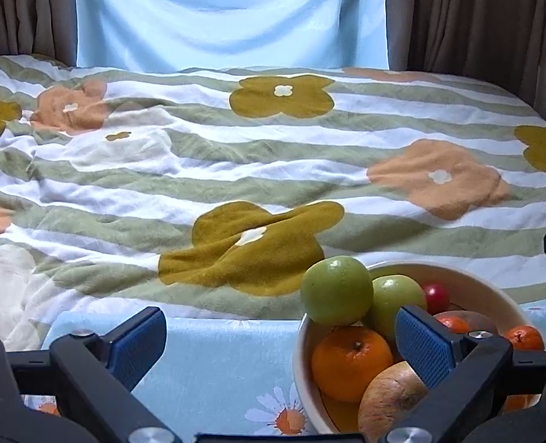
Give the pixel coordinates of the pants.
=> No pants in view.
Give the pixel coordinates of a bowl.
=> (305, 371)
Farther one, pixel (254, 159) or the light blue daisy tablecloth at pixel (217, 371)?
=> Pixel (254, 159).
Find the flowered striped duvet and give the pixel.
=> (229, 159)
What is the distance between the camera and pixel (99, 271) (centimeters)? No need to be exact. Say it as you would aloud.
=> Sixty-six centimetres.
